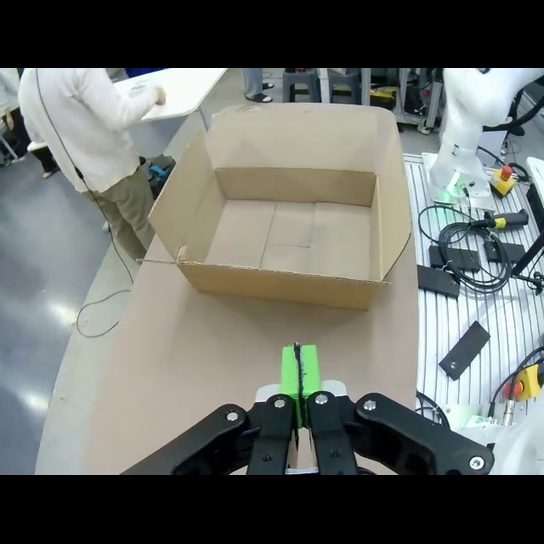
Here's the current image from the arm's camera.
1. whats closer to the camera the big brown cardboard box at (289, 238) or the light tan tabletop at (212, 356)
The light tan tabletop
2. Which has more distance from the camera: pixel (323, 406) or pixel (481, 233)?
Pixel (481, 233)
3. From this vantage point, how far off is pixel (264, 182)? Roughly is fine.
About 660 millimeters
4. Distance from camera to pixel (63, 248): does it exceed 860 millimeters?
Yes
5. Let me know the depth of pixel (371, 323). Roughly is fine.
About 533 millimeters
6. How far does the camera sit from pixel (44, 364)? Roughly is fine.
About 1550 millimeters
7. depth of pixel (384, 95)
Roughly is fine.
About 2128 millimeters
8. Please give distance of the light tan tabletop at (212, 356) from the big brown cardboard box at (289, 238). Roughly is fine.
About 291 millimeters
